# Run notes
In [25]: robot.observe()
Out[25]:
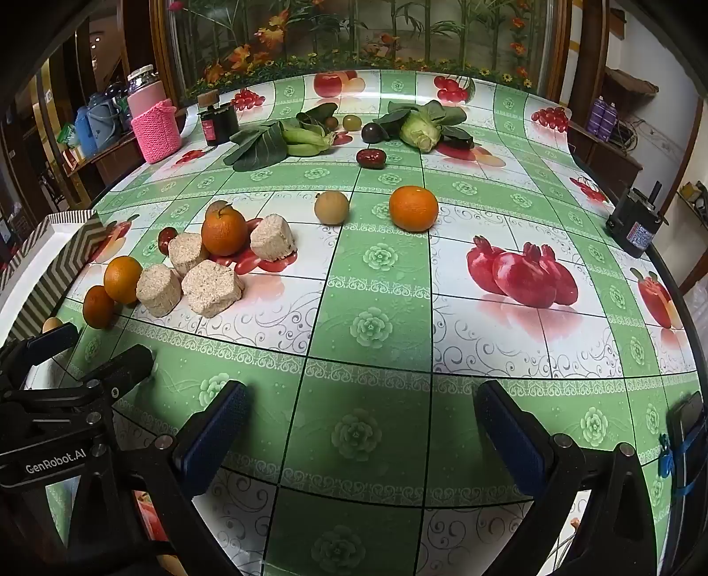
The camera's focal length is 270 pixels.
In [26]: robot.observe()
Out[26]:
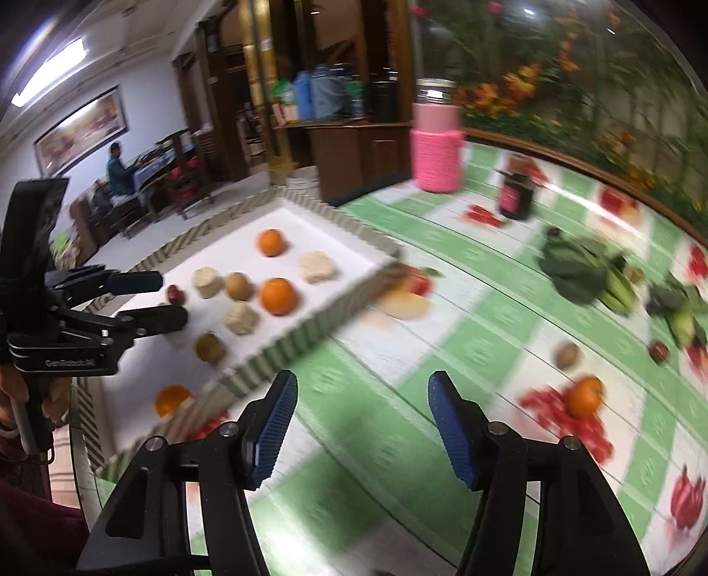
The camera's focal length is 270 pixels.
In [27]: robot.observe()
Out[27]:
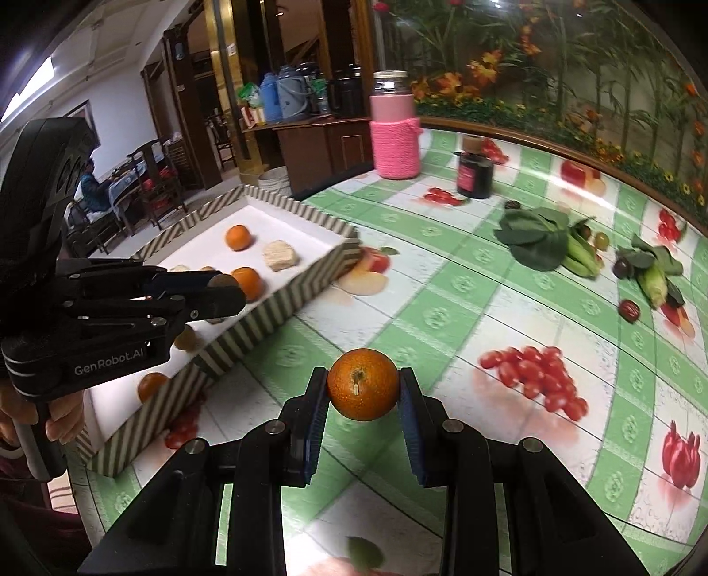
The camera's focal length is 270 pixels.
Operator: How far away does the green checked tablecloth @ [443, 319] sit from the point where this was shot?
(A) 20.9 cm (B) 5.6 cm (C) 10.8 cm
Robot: A
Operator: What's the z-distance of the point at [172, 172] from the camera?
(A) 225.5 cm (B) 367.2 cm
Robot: A
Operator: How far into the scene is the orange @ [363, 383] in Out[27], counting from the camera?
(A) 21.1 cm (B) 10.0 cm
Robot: B
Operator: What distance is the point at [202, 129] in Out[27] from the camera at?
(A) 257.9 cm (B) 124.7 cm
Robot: A
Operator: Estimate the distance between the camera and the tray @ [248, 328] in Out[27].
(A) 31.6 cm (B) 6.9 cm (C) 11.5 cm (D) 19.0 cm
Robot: D
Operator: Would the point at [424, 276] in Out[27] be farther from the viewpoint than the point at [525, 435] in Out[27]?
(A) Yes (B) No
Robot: A
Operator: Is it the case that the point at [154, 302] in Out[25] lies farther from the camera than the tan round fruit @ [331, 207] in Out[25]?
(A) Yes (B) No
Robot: B
